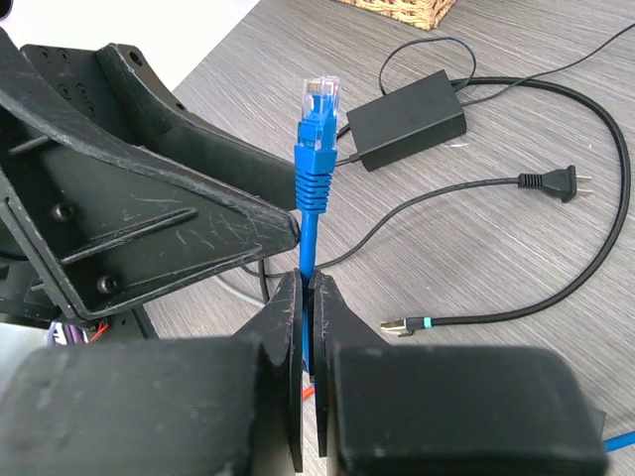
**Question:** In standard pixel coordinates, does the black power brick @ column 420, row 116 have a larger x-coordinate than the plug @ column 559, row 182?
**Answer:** No

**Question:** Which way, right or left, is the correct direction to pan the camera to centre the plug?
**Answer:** Right

